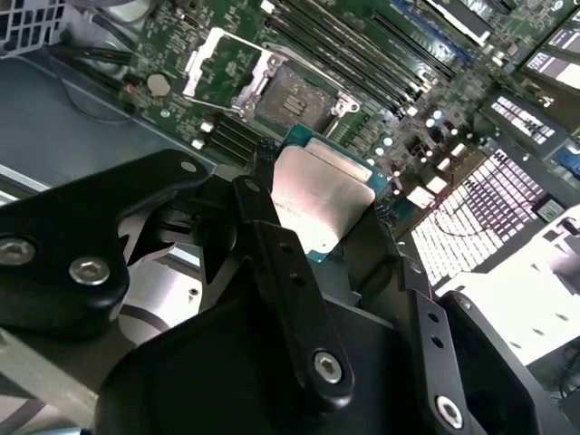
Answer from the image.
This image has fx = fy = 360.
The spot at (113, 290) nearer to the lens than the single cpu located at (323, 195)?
yes
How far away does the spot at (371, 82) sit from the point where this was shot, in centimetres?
31.6cm
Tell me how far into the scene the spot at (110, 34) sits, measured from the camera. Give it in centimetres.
31.9cm
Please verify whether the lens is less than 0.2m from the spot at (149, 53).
no
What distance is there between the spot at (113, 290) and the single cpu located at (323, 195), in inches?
3.7in
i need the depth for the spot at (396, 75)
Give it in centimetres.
31.2cm
